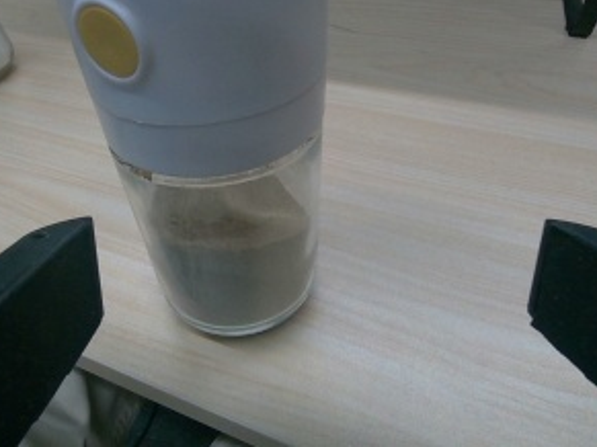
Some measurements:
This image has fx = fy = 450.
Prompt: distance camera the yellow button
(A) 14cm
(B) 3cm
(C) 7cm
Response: (C)

